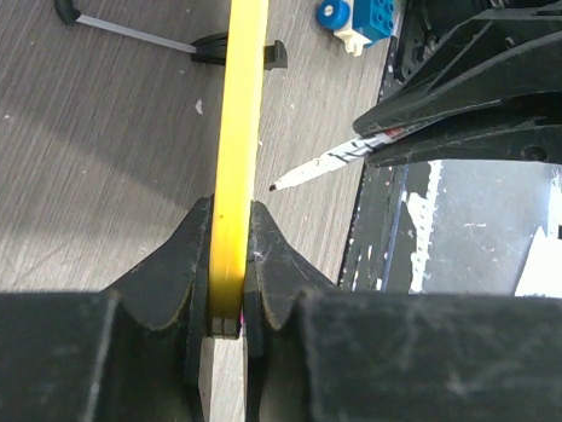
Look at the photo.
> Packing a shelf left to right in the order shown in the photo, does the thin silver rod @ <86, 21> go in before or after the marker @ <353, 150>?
before
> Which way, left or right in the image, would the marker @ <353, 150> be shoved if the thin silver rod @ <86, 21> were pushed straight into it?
right
